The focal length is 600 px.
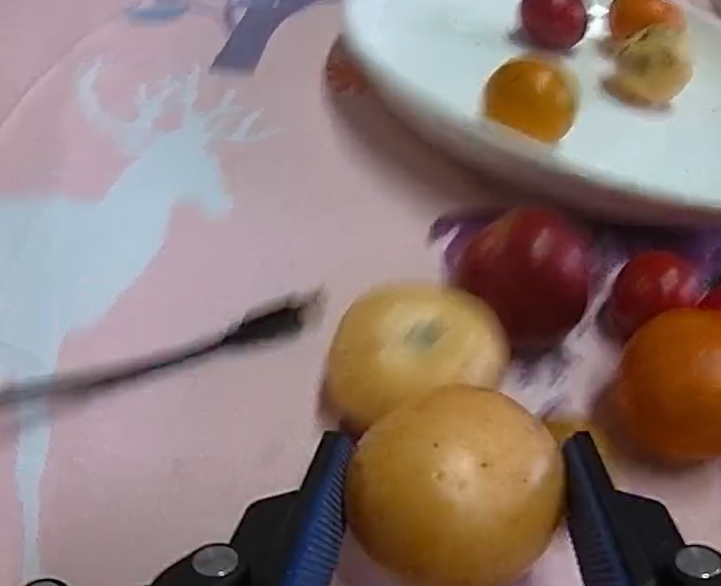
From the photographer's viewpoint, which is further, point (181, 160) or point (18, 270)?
point (181, 160)

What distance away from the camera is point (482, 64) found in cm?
28.3

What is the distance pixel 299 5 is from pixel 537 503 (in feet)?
1.041

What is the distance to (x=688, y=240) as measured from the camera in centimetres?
21.4

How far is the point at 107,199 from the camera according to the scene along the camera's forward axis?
207 millimetres

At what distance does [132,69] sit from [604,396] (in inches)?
10.06

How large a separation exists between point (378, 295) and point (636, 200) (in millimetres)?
96

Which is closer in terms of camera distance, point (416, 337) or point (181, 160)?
point (416, 337)

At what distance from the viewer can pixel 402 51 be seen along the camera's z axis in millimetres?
274

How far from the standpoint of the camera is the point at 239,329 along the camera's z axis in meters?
0.174

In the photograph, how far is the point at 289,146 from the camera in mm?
237

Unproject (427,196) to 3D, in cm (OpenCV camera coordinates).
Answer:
(2.5, -3.6, 22.2)

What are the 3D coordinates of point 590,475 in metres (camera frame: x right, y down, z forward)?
(0.040, 0.033, 0.097)

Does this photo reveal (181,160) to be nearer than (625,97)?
Yes

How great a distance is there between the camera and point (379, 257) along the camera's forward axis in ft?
0.654

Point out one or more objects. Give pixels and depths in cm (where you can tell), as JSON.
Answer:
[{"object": "white oval plate", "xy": [425, 51], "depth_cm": 28.3}, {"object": "large yellow fruit", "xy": [454, 494], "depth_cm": 9.8}, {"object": "black USB cable", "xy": [75, 382]}]

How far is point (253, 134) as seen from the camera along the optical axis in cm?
24.0

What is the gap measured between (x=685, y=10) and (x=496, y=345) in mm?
315
